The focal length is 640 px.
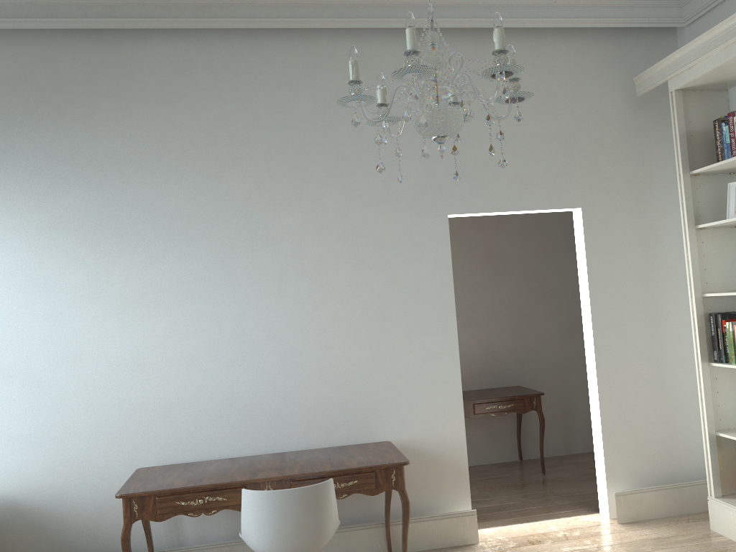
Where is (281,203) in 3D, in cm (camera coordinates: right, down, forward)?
(-52, -44, 385)

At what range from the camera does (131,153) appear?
12.2 feet

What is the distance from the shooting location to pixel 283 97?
389cm

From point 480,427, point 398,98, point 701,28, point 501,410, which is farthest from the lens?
point 480,427

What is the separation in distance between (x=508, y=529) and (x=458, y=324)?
2.01m

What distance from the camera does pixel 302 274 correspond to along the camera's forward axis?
3847 millimetres

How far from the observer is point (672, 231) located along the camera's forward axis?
4250mm

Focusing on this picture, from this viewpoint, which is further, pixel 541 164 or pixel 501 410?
pixel 501 410

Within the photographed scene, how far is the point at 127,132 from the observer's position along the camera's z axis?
3734 millimetres

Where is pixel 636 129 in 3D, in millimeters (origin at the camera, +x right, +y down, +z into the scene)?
(1792, -976, 4255)

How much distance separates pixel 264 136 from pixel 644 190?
251cm

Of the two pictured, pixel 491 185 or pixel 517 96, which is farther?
pixel 491 185

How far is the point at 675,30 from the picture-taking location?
434cm

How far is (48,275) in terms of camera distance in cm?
362

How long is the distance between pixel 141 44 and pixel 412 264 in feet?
6.84

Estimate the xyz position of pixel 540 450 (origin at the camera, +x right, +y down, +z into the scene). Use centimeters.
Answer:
(140, 141, 517)

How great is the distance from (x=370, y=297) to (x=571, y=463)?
2.74 meters

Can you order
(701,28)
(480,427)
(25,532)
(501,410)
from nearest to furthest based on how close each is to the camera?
(25,532) → (701,28) → (501,410) → (480,427)

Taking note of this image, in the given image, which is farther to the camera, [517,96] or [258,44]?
[258,44]

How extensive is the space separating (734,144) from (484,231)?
2.39m

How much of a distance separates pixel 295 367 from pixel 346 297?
520mm

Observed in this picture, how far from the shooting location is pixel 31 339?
3585 mm

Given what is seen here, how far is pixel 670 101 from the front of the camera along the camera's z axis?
153 inches
